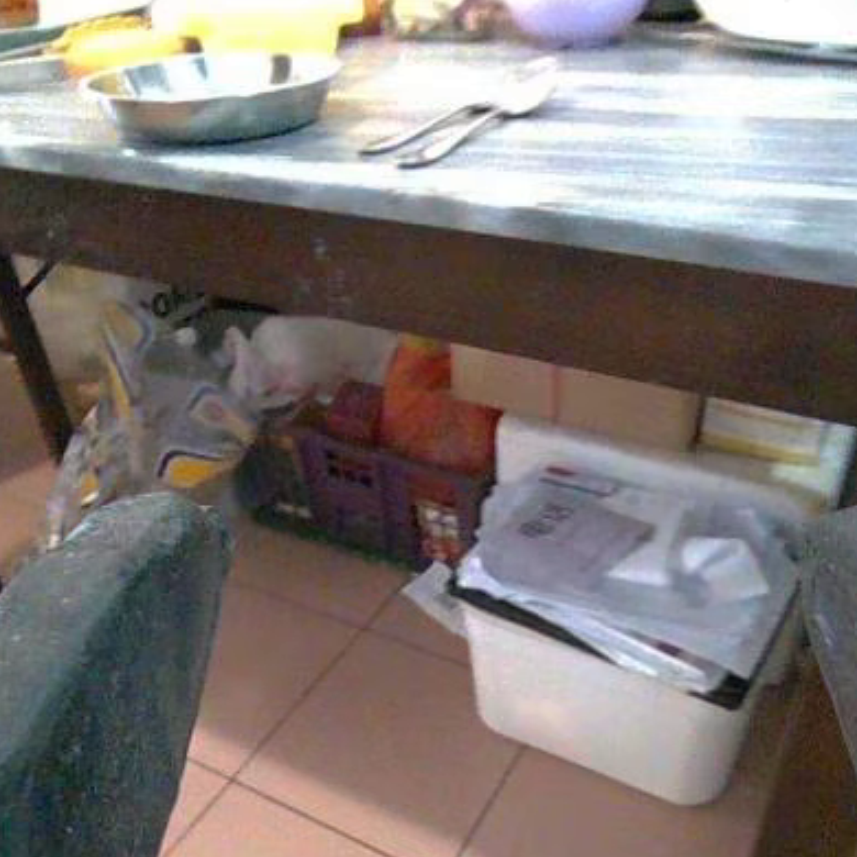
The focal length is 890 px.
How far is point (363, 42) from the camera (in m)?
0.793
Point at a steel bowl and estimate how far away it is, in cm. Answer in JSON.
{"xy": [163, 99], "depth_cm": 49.0}
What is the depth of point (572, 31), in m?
0.742
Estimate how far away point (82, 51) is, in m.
0.670
